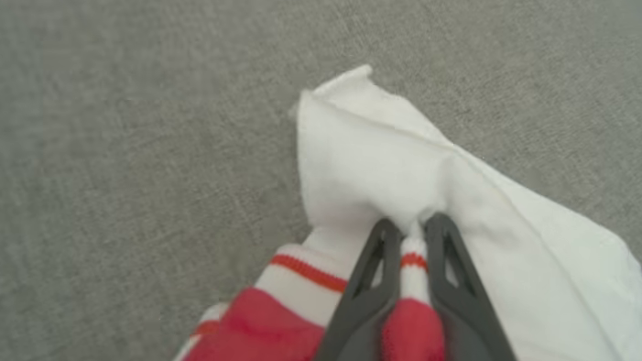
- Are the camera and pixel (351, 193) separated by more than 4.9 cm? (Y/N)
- Y
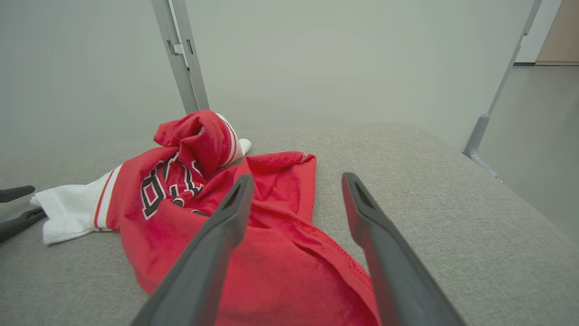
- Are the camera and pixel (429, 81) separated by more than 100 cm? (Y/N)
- N
